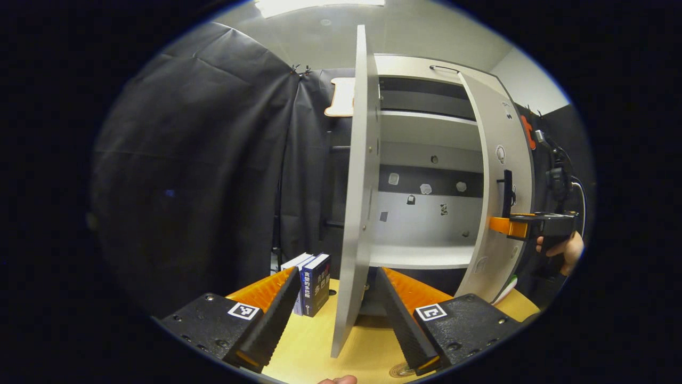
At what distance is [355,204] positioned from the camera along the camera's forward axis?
0.503 feet

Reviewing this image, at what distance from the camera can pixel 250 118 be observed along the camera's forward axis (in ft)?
1.75

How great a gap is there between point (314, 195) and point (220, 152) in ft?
1.53

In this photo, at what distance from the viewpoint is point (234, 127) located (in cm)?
47.9

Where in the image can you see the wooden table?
[309, 341]

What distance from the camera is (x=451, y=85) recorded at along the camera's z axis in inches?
13.83

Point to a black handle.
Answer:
(507, 192)

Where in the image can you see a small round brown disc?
[400, 368]

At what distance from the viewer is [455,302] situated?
6.0 cm

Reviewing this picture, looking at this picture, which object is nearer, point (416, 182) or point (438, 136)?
point (438, 136)

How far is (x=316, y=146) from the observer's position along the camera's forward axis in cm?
78.4

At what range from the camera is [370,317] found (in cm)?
48.4

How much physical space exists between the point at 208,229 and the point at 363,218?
0.54 meters

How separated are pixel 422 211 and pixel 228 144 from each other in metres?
0.78

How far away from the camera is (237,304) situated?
63 millimetres

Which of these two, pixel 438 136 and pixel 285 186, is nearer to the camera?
pixel 438 136

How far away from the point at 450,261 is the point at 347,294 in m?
0.39

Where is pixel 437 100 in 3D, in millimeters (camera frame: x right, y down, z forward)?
(376, -413, 480)

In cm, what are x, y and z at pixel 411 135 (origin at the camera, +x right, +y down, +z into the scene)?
(26.2, -24.3, 54.7)

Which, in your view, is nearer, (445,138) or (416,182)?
(445,138)

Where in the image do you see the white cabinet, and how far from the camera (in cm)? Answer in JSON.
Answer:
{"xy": [426, 256], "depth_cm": 43.8}
